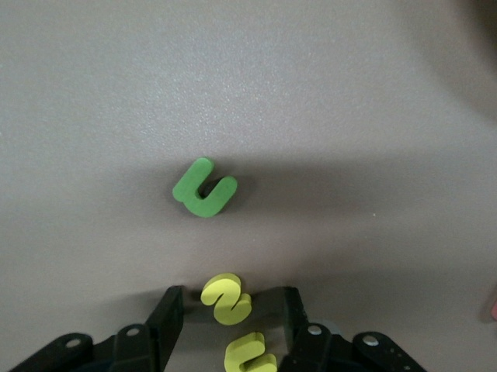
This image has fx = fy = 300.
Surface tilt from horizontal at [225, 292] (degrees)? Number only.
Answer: 5
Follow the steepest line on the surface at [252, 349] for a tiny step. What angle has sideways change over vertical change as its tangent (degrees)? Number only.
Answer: 88
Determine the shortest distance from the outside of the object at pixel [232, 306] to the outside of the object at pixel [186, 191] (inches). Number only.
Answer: 1.2
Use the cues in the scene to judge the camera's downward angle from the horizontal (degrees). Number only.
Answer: 82
